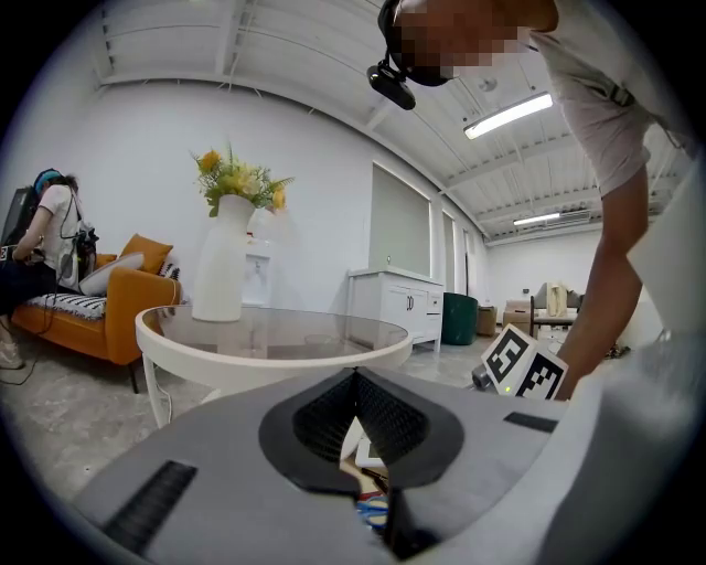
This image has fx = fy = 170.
**Question:** In this image, which is closer: the white vase seen at <220, 276> or point <274, 174>? Reply in plain English.
**Answer:** The white vase seen at <220, 276> is nearer the lens.

**Question:** What distance is point <269, 230> from the camera at? No need to be exact. Reply in plain English.
**Answer:** Its depth is about 1.1 m.

